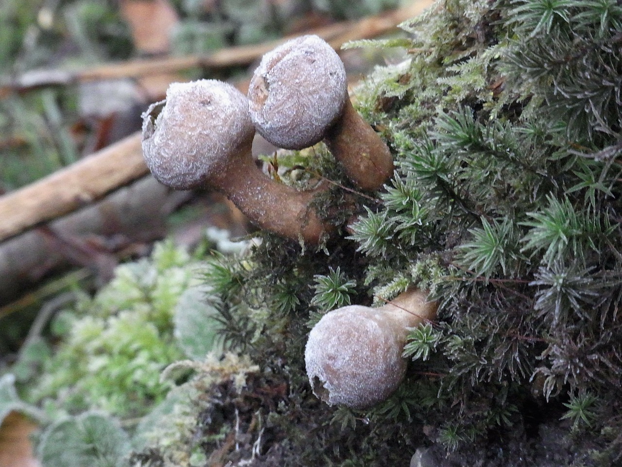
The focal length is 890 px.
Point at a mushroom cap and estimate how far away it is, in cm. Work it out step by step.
Location: (298, 93)
Edge pixels: (275, 145), (320, 39)
Span in pixels = sqrt((320 - 275)**2 + (145 - 39)**2) = 115 px
Actual span ~ 2.7 cm
Depth = focal length * actual span / span in pixels = 890 * 2.7 / 115 = 20.9 cm
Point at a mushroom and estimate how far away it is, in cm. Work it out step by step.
Location: (222, 156)
Edge pixels: (157, 102), (318, 240)
Span in pixels = sqrt((318 - 157)**2 + (240 - 102)**2) = 212 px
Actual span ~ 5.2 cm
Depth = focal length * actual span / span in pixels = 890 * 5.2 / 212 = 21.8 cm
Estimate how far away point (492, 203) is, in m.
0.215
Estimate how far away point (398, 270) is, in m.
0.230
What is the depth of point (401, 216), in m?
0.223
